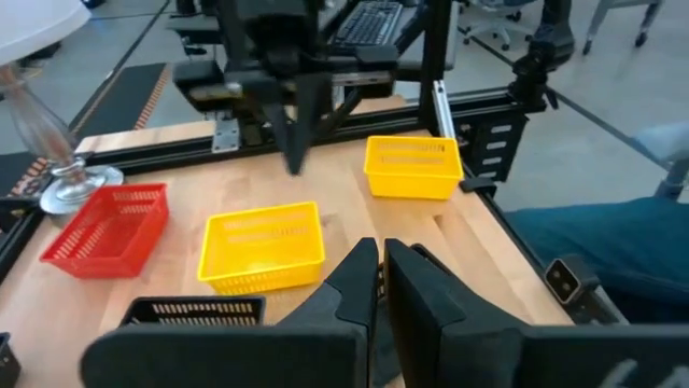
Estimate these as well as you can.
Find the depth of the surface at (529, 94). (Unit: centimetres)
approx. 77.2cm
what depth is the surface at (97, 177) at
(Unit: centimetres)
approx. 59.5cm
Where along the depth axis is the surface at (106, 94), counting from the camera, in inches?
approx. 120.1in
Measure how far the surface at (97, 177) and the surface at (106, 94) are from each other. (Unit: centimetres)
approx. 311.3cm
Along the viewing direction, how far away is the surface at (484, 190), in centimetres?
approx. 59.4cm
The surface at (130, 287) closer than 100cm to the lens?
yes
